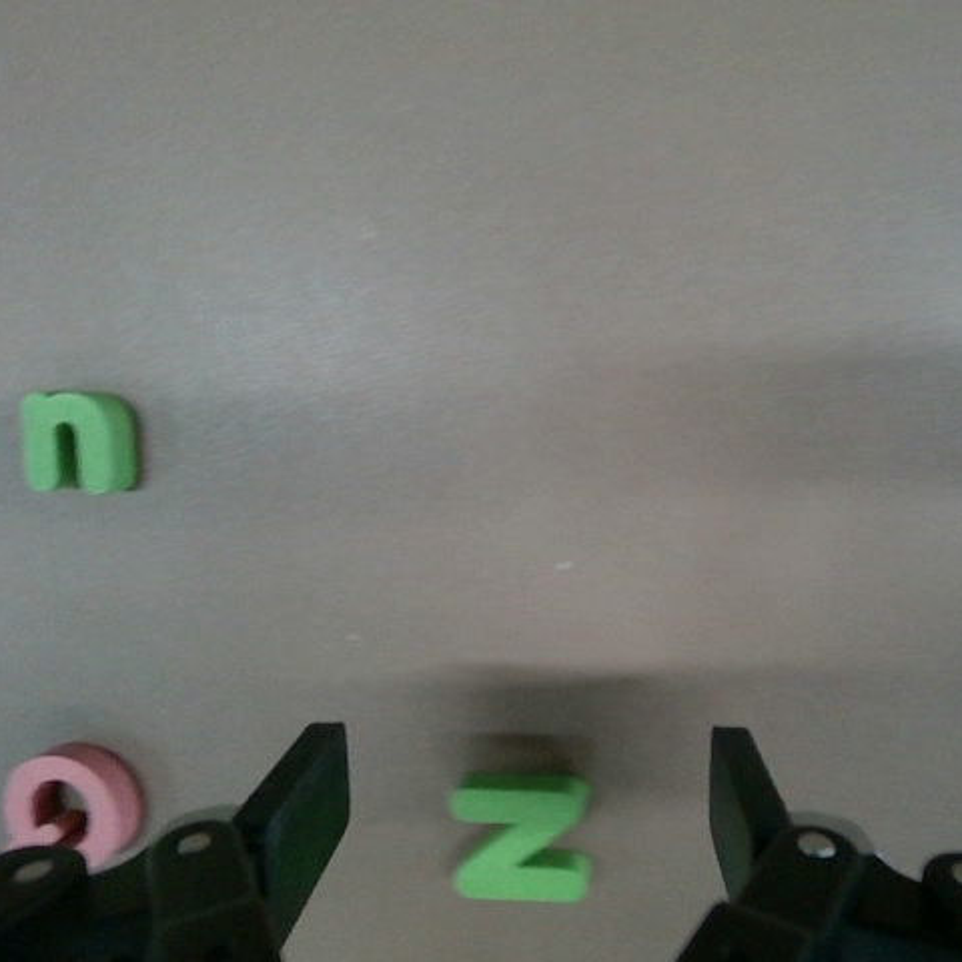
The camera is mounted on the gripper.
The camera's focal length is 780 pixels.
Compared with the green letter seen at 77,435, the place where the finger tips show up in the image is lower.
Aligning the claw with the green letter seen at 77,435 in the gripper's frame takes 0.108 meters left and 0.073 meters up.
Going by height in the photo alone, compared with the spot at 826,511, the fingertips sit lower.
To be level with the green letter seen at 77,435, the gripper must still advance 0.025 meters.
